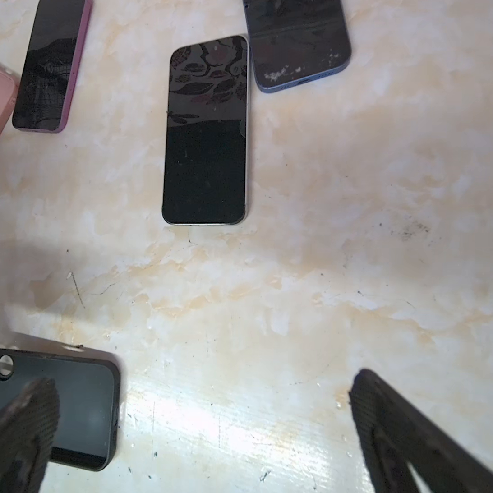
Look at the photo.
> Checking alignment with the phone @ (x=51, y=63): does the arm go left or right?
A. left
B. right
A.
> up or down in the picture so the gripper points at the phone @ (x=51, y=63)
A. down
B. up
B.
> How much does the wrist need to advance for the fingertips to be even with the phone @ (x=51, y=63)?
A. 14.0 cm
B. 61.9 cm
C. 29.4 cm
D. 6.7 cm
C.
